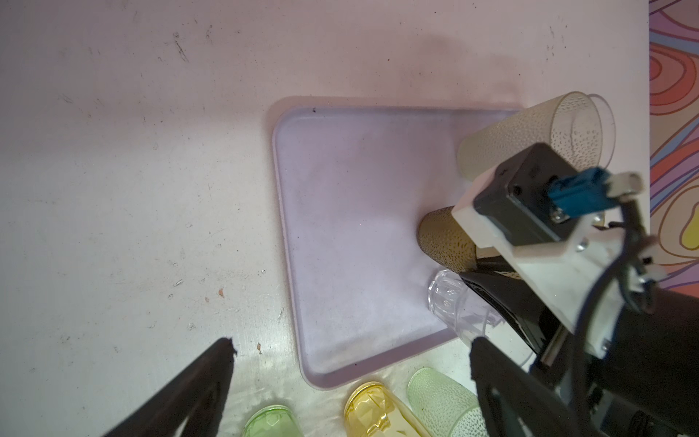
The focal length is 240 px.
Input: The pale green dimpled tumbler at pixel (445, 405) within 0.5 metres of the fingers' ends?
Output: Yes
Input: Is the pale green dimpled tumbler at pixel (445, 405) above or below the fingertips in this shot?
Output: Below
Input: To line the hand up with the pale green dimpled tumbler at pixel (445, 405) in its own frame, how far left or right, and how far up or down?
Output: Right by 0.102 metres; down by 0.202 metres
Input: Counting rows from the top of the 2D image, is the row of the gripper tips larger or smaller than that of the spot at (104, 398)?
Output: Smaller
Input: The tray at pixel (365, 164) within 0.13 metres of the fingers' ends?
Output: No
